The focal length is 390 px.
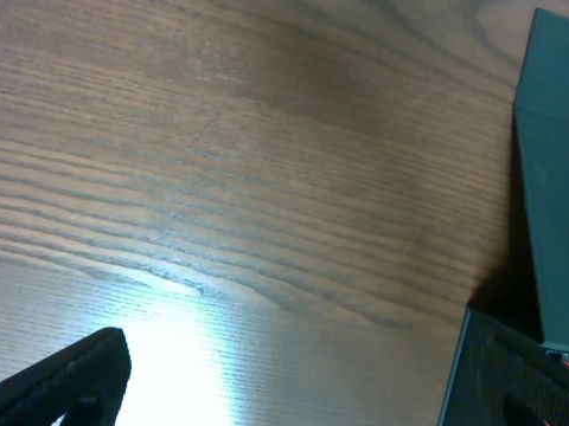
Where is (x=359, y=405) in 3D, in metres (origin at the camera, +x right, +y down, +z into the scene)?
(0.060, 0.152, 0.300)

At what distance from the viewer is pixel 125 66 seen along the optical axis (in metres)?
0.26

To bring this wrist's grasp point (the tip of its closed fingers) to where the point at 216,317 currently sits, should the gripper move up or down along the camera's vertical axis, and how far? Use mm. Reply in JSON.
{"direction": "down", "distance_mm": 43}

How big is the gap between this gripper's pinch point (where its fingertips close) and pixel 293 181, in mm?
195

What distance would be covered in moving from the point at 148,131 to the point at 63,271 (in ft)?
0.37

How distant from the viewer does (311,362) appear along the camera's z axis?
0.29 m

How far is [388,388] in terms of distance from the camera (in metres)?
0.30

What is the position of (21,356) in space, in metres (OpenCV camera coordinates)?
(-0.181, 0.100, 0.272)

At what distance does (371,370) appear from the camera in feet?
0.98

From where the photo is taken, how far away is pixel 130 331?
0.912 feet

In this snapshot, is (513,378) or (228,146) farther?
(228,146)

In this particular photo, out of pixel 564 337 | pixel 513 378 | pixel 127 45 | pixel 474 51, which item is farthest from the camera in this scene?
pixel 474 51

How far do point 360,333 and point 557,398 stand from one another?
0.782ft

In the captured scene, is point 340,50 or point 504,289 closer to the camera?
point 340,50

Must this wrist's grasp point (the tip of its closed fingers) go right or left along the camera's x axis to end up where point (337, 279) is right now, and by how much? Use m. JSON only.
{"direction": "right", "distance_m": 0.037}

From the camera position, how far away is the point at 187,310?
0.921 ft

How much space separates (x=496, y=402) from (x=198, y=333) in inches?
9.09

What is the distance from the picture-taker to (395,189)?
0.950 ft

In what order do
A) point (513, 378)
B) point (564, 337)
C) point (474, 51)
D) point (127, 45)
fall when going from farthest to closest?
point (474, 51), point (127, 45), point (564, 337), point (513, 378)

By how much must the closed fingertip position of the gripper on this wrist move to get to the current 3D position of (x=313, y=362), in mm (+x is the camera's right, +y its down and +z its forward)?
(19, 81, 198)

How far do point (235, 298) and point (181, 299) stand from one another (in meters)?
0.04

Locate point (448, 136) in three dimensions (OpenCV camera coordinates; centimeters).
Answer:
(12.7, -5.9, 29.1)

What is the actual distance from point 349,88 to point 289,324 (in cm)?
18.1

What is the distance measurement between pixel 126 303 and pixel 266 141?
0.15m

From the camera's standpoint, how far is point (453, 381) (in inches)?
12.06

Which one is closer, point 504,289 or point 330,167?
point 330,167

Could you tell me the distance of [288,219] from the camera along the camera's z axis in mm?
283
